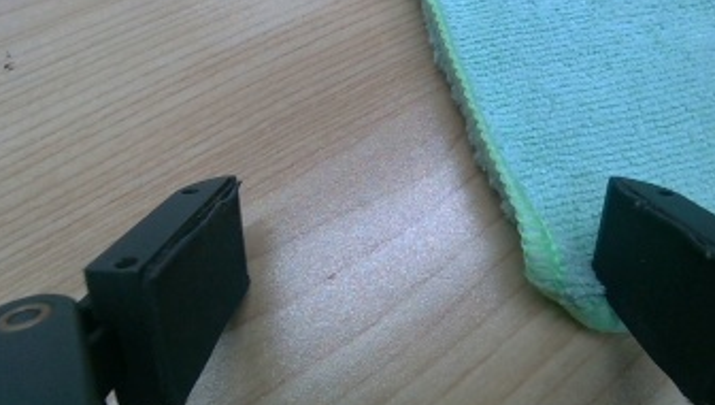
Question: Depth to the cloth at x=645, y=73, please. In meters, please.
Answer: 0.107 meters.

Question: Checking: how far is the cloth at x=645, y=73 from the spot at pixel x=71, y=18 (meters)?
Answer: 0.155 meters.

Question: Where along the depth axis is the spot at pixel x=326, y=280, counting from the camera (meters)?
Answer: 0.103 meters.

